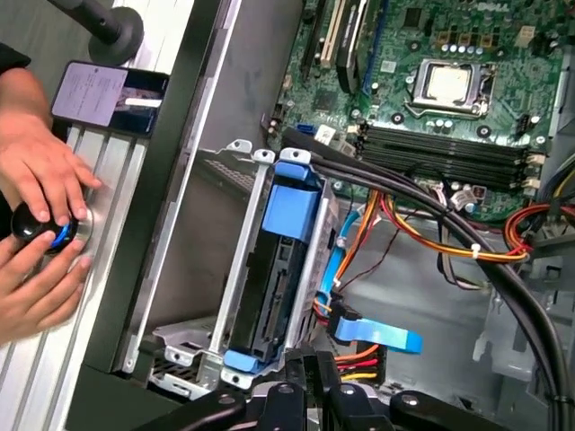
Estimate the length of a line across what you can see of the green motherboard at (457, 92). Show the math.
Actual size: about 25.6 cm
Opposite edges: (293, 47), (555, 120)
Size in the image = sqrt((555 - 293)^2 + (120 - 47)^2) = 272 px
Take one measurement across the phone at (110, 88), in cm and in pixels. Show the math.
Actual size: about 7.8 cm
Opposite edges: (103, 128), (115, 67)
Size in the image = sqrt((115 - 103)^2 + (128 - 67)^2) = 62 px
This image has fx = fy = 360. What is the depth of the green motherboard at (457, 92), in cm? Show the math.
Depth = focal length * actual size / size in the image = 360 * 25.6 / 272 = 33.9 cm
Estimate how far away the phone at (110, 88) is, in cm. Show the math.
Depth = focal length * actual size / size in the image = 360 * 7.8 / 62 = 45.3 cm
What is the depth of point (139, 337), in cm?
19.3
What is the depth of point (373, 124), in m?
0.338
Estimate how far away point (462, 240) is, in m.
0.242
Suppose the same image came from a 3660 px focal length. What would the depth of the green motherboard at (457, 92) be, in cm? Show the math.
Depth = focal length * actual size / size in the image = 3660 * 25.6 / 272 = 344.5 cm
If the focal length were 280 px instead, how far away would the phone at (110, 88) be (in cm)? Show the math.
Depth = focal length * actual size / size in the image = 280 * 7.8 / 62 = 35.2 cm
